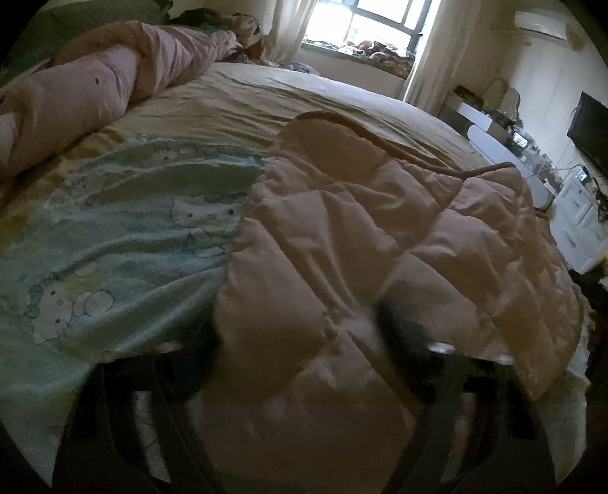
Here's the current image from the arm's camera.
Prompt: How far away does the blue cartoon-print sheet at (125,243) sit from the point where this was shot? Not visible? Then just say 'skip'.
Response: 20.4 centimeters

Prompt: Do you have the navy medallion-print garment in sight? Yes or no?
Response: no

Prompt: Give me the depth of the spot at pixel (104,241).
Response: 19.8 centimeters

